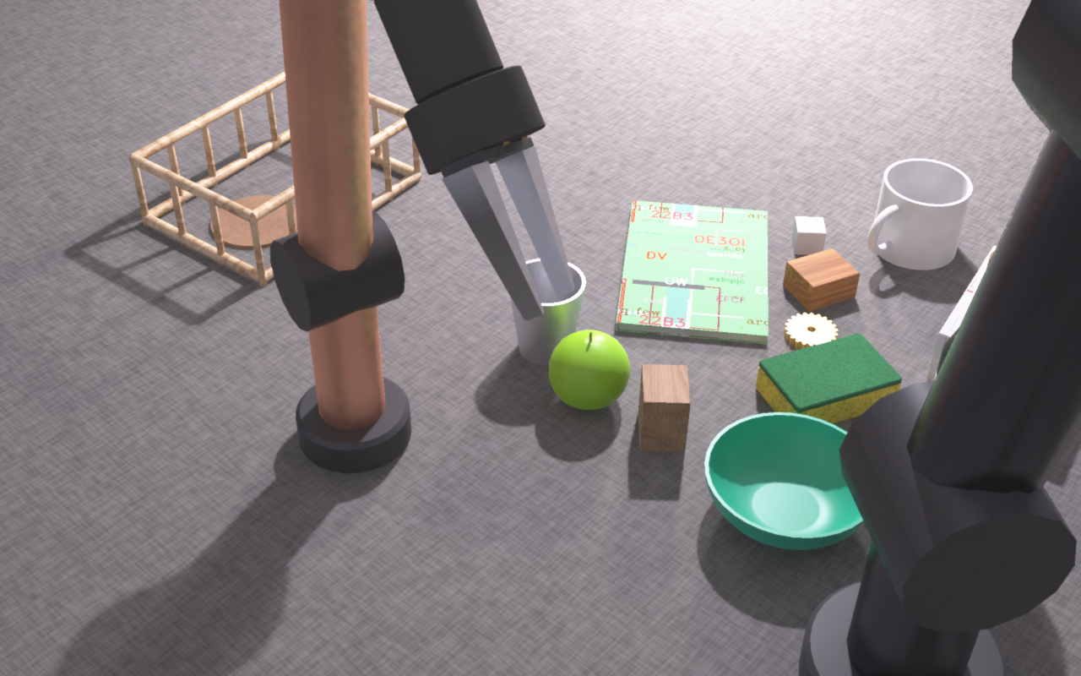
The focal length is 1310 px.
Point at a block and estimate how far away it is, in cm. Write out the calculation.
Pixel: (821, 279)
Opposite edges: (787, 289), (855, 269)
Size in the image = sqrt((855 - 787)^2 + (289 - 269)^2) = 71 px
True size ≈ 6.8 cm
Distance = focal length * true size / size in the image = 1310 * 6.8 / 71 = 125.5 cm
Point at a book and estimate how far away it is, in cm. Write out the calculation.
Pixel: (695, 273)
Opposite edges: (624, 265), (767, 277)
Size in the image = sqrt((767 - 624)^2 + (277 - 265)^2) = 144 px
True size ≈ 14.3 cm
Distance = focal length * true size / size in the image = 1310 * 14.3 / 144 = 130.1 cm
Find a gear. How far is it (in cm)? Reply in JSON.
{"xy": [809, 330], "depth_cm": 124.6}
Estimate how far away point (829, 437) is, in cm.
109.1
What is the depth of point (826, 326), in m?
1.243
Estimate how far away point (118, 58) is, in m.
1.657
